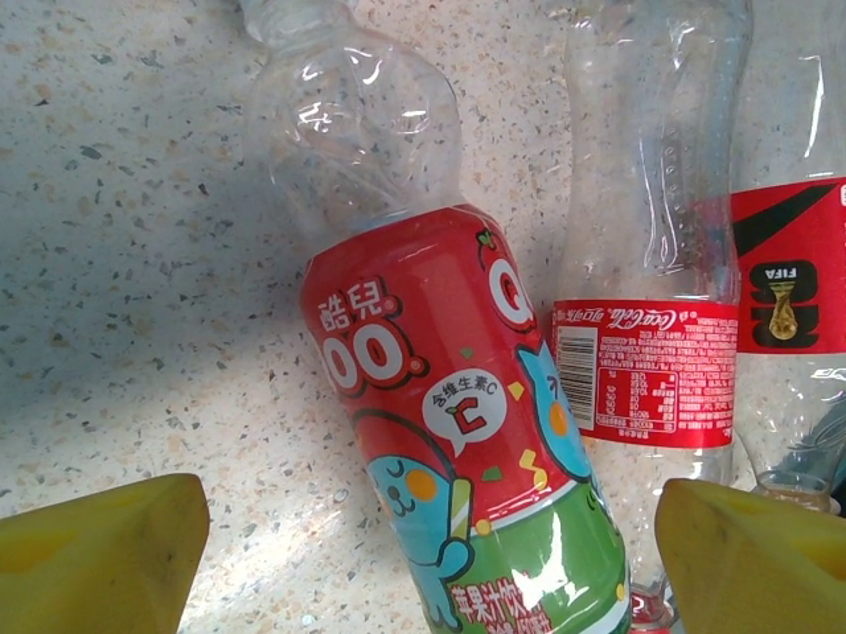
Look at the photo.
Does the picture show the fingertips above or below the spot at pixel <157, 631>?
above
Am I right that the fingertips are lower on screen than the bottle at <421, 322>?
yes
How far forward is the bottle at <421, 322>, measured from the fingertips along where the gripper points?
38 millimeters
